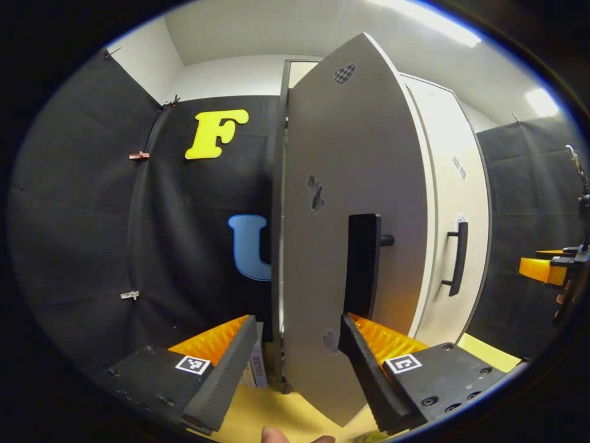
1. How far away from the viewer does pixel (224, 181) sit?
0.817 metres
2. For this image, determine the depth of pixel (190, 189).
0.787 metres
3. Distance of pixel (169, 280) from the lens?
0.750 metres
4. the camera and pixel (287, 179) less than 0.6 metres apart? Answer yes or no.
Yes
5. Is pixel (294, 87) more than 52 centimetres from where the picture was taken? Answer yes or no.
No
